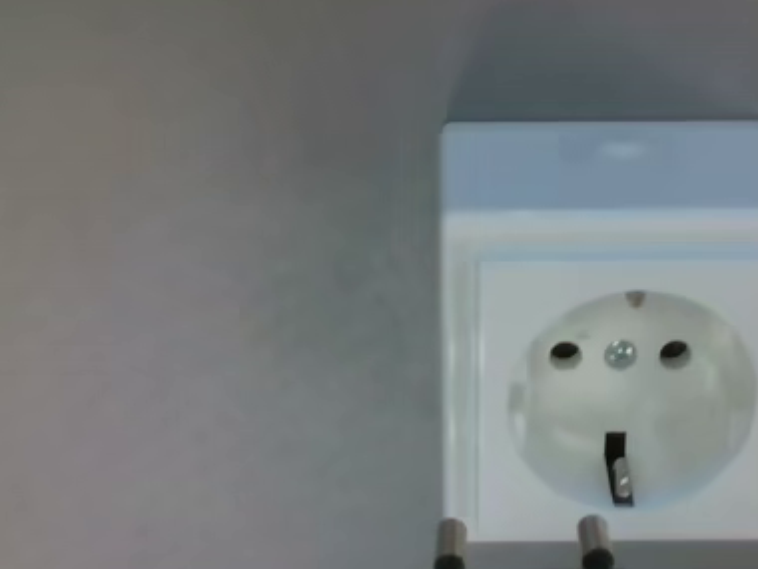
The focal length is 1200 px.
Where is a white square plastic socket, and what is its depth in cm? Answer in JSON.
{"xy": [635, 268], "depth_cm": 18.4}
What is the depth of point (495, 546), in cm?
26.9
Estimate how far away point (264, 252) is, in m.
0.236
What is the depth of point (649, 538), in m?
0.210
